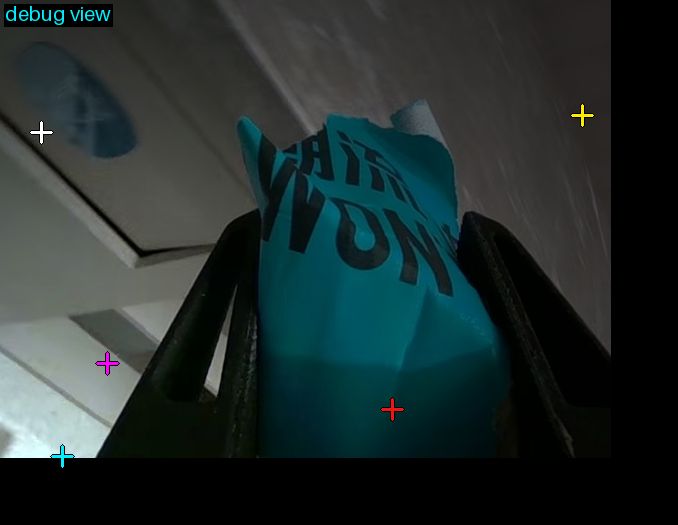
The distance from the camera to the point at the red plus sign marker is seven centimetres.
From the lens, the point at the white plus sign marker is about forty-eight centimetres away.
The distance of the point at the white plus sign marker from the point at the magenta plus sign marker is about seventy-one centimetres.
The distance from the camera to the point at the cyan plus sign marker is one hundred three centimetres.
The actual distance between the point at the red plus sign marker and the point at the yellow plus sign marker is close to eighty-two centimetres.
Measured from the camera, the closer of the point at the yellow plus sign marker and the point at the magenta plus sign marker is the point at the yellow plus sign marker.
